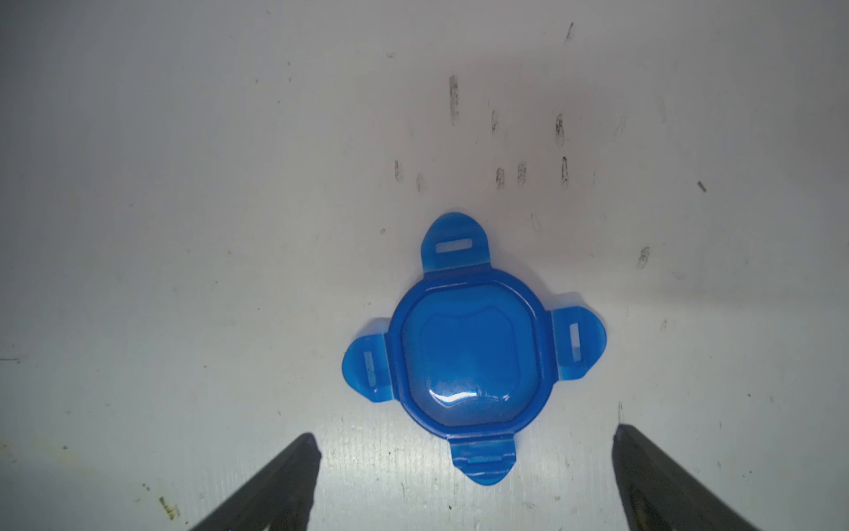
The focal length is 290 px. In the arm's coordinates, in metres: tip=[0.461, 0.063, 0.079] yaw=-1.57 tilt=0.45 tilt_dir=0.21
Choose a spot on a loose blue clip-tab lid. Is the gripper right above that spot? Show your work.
Loose blue clip-tab lid: pixel (468, 354)
Spot straight below the gripper: (460, 385)
Error right in the picture ~ 0.004 m
Error up in the picture ~ 0.014 m
Picture right, in the arm's axes = (cos(yaw), sin(yaw)) = (cos(-1.57), sin(-1.57)) = (0.001, -1.000)
Picture up, in the arm's axes = (-sin(yaw), cos(yaw)) = (1.000, 0.001)
Move = error right * picture right + error up * picture up = 0.004 * (0.001, -1.000) + 0.014 * (1.000, 0.001) = (0.014, -0.004) m
Goal = tip + move = (0.461, 0.063) + (0.014, -0.004) = (0.475, 0.059) m
Length of the move = sqrt(0.014**2 + (-0.004)**2) = 0.015 m
Lined up (within 0.02 m)? 0.015 < 0.02, so yes
